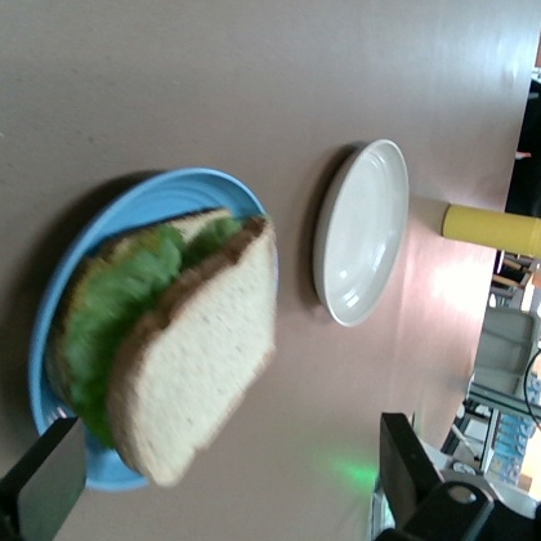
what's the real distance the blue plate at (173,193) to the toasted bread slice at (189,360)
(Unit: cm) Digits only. 10.2
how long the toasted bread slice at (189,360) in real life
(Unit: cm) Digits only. 14.8
